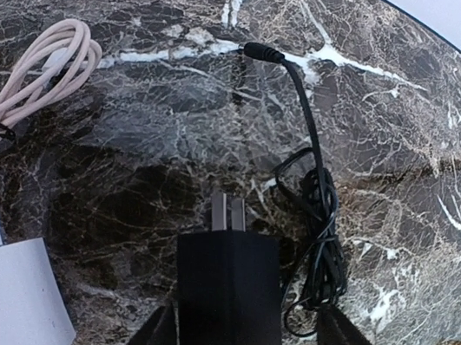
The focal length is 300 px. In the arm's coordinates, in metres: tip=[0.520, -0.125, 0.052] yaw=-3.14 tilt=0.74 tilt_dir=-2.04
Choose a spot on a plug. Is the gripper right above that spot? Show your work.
Plug: at (22, 324)
Where the gripper would land: (220, 300)
Offset right in the picture ~ -0.080 m
Offset up in the picture ~ -0.005 m
Picture right, in the arm's axes = (cos(yaw), sin(yaw)) = (cos(-3.14), sin(-3.14)) = (-1.000, -0.002)
Picture up, in the arm's axes = (-sin(yaw), cos(yaw)) = (0.002, -1.000)
Move = offset right * picture right + offset up * picture up = -0.080 * (-1.000, -0.002) + (-0.005) * (0.002, -1.000) = (0.080, 0.005) m
Goal = tip + move = (0.520, -0.125) + (0.080, 0.005) = (0.600, -0.120) m
Length of the move = sqrt(0.080**2 + 0.005**2) = 0.080 m
Lined up (within 0.02 m)? 0.080 >= 0.02, so no
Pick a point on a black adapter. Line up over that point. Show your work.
Black adapter: at (228, 265)
Where the gripper would land: (220, 300)
Offset right in the picture ~ -0.013 m, after correcting for the viewing angle (in raw pixels, the point is right of the landing spot)
Offset up in the picture ~ 0.022 m
Picture right, in the arm's axes = (cos(yaw), sin(yaw)) = (cos(-3.14), sin(-3.14)) = (-1.000, -0.002)
Picture up, in the arm's axes = (-sin(yaw), cos(yaw)) = (0.002, -1.000)
Move = offset right * picture right + offset up * picture up = -0.013 * (-1.000, -0.002) + 0.022 * (0.002, -1.000) = (0.013, -0.022) m
Goal = tip + move = (0.520, -0.125) + (0.013, -0.022) = (0.533, -0.147) m
Length of the move = sqrt(0.013**2 + (-0.022)**2) = 0.026 m
Lined up already (within 0.02 m)? 0.026 >= 0.02, so no
